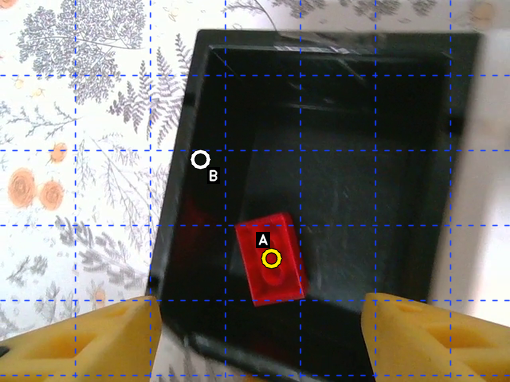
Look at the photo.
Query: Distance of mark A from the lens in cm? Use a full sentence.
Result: The picture puts mark A at a depth of 18.6cm.
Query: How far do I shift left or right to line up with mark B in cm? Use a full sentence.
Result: The lateral offset of mark B from the gripper fingertips is 2.9cm left.
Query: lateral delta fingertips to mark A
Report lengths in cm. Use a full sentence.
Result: With respect to the gripper tips, the lateral displacement of mark A is 0.8cm right.
